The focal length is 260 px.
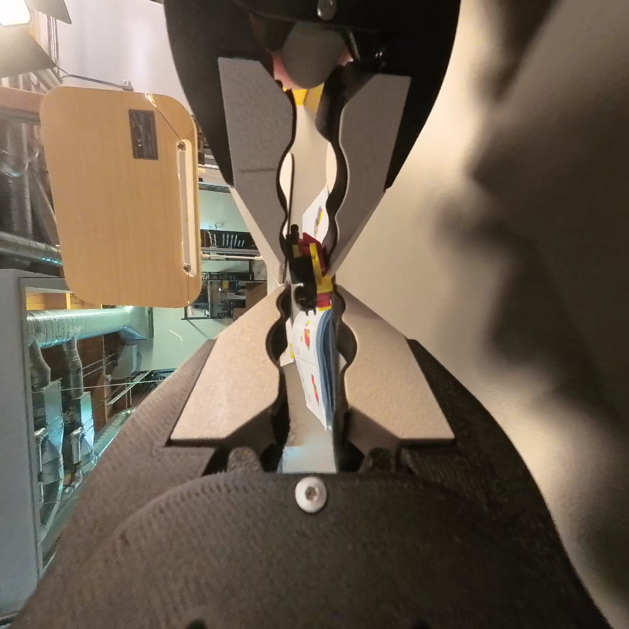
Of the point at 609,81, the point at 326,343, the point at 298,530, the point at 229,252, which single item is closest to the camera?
the point at 298,530

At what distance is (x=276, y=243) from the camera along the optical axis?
13.3cm

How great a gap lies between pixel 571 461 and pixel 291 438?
1.387 feet

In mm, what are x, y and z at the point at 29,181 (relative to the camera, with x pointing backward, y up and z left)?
(-2702, 1364, 2920)

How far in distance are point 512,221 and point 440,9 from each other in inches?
2.97

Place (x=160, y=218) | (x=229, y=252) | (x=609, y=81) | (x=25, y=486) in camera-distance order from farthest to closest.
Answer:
(x=229, y=252)
(x=25, y=486)
(x=160, y=218)
(x=609, y=81)

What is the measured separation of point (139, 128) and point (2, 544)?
3697mm

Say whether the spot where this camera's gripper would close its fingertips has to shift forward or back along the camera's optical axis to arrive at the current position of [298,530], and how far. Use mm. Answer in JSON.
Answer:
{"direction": "back", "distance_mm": 107}

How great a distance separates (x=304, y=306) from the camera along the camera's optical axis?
143 millimetres

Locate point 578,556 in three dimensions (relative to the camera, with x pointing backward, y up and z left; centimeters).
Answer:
(-8.9, -8.1, -8.9)

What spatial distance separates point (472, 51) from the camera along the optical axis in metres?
0.122

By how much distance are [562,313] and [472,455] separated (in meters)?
0.068

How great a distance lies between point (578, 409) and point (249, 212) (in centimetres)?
14.6

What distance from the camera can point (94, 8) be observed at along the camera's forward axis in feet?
10.790

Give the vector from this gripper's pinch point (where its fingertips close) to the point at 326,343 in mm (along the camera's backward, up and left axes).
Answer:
(-131, -46, -13)

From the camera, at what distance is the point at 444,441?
0.208 feet

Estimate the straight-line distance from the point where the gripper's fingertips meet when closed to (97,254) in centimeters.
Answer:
50.1

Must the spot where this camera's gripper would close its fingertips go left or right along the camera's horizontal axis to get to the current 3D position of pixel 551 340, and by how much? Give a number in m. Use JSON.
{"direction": "right", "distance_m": 0.086}

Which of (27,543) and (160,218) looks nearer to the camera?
(160,218)

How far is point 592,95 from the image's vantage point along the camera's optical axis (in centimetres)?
8.4

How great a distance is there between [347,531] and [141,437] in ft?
0.168

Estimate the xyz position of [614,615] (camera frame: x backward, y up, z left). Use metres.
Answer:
(-0.081, -0.092, -0.092)

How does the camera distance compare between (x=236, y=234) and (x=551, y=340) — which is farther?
(x=236, y=234)

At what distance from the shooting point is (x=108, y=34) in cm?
335.0

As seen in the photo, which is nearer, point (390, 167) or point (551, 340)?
point (551, 340)

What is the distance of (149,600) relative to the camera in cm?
3.8

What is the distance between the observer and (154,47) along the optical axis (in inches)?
137.76
